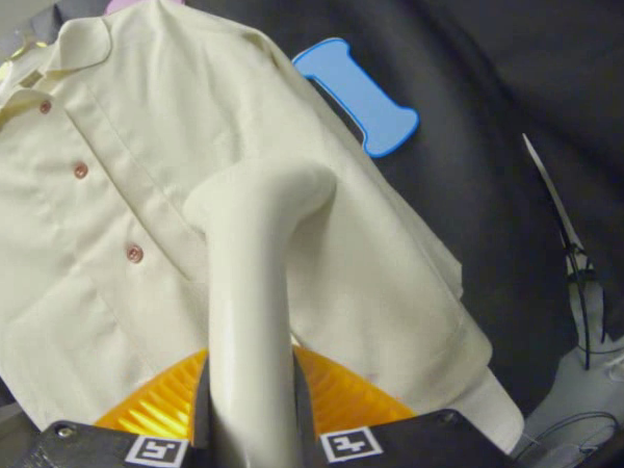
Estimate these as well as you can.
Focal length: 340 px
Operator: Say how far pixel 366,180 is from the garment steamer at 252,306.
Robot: 15.7 centimeters
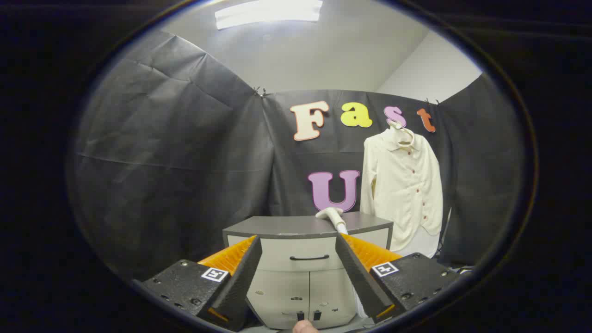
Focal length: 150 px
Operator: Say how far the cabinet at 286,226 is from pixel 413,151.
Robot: 66.9 centimeters
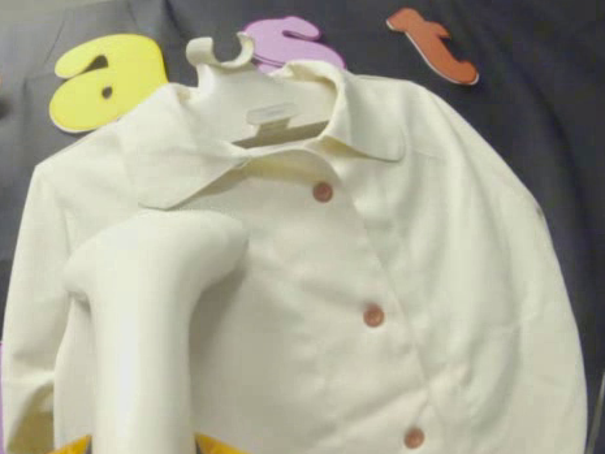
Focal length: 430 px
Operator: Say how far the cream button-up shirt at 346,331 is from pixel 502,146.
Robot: 81.6 centimeters
